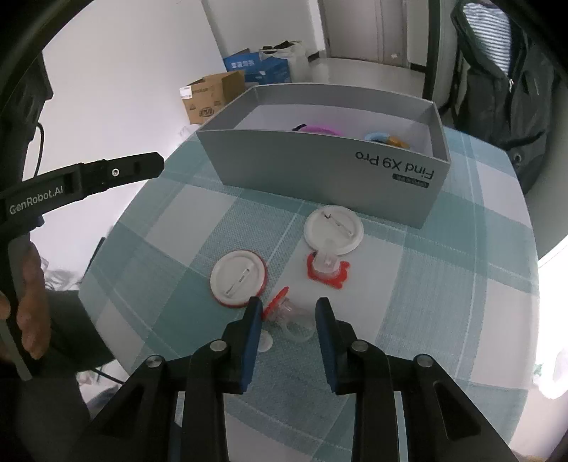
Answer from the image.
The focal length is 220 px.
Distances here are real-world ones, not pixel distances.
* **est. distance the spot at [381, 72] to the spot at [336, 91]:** 1904 millimetres
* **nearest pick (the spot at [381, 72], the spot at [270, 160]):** The spot at [270, 160]
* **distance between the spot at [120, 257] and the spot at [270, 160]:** 180 millimetres
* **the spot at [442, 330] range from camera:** 103 millimetres
